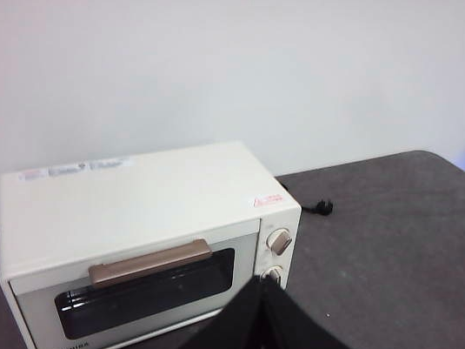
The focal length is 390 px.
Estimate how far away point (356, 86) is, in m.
0.94
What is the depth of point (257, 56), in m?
0.78
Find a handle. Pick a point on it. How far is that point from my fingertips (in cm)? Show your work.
Where the fingertips would meet: pixel (264, 303), depth ~ 12.3 cm
Handle: pixel (104, 275), depth ~ 42.5 cm
Forward = object depth - fingertip depth = 42.5 - 12.3 = 30.2 cm
Right of the fingertips ~ -16.9 cm
Down from the fingertips ~ 4.2 cm
Straight-line distance = sqrt(forward**2 + right**2 + down**2) = sqrt(30.2**2 + (-16.9)**2 + 4.2**2) = 34.9 cm
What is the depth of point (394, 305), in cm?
68.2
